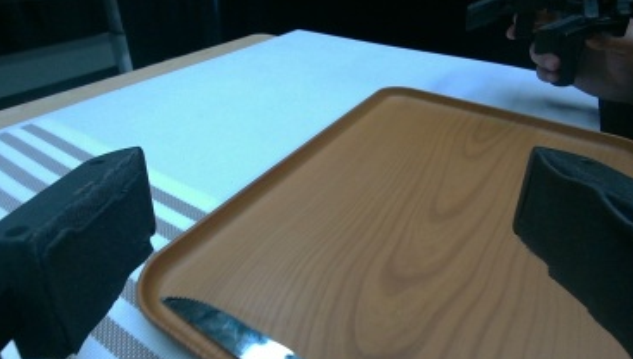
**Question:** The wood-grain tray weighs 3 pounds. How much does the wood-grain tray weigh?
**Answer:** The wood-grain tray weighs 3 pounds.

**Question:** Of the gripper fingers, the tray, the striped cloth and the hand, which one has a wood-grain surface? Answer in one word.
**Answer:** Tray

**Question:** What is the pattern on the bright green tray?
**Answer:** The tray is brown, with wood grain.

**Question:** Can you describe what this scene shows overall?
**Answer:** A brown tray with a wood-grain pattern sits on a table covered by a pale cloth with grey stripes at one end. A shiny blade lies near the tray's edge, and two dark gripper fingers reach in from the sides. The background is dark, with part of a hand holding a black device in the upper right.

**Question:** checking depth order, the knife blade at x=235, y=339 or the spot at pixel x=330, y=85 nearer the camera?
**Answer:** knife blade at x=235, y=339

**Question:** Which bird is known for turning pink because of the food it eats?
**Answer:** The flamingo

